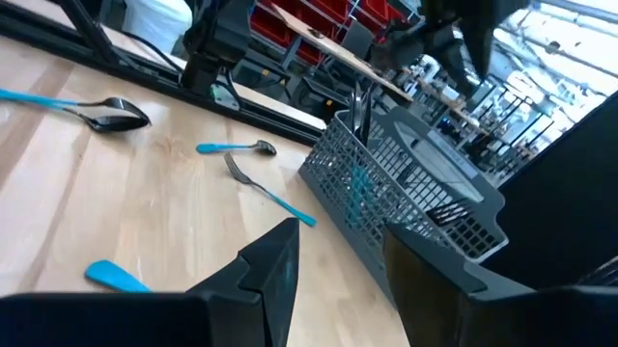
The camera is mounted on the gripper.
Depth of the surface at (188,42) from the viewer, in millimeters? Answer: 521 millimeters
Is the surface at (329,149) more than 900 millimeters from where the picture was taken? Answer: No
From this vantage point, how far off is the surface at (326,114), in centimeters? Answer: 258.8 centimeters
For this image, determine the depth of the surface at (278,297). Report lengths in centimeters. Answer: 7.8 centimeters
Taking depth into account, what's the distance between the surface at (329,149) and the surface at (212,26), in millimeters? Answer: 271 millimeters
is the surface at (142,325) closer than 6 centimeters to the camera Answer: Yes
